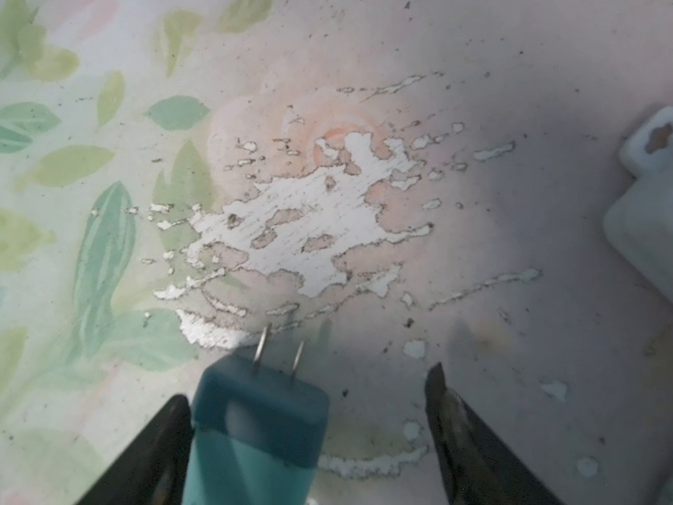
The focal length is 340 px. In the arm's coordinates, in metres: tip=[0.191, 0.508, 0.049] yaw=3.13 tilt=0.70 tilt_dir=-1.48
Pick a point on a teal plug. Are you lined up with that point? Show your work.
Teal plug: at (259, 422)
Going straight down, the gripper lands at: (309, 398)
Gap right in the image ~ -0.014 m
Gap up in the image ~ -0.005 m
Image right, in the arm's axes = (cos(yaw), sin(yaw)) = (cos(3.13), sin(3.13)) = (-1.000, 0.012)
Image up, in the arm's axes = (-sin(yaw), cos(yaw)) = (-0.012, -1.000)
Move = gap right * image right + gap up * image up = -0.014 * (-1.000, 0.012) + (-0.005) * (-0.012, -1.000) = (0.014, 0.005) m
New position = tip + move = (0.191, 0.508) + (0.014, 0.005) = (0.205, 0.513) m
Length of the move = sqrt(0.014**2 + 0.005**2) = 0.015 m
Lined up (within 0.02 m)? 0.015 < 0.02, so yes
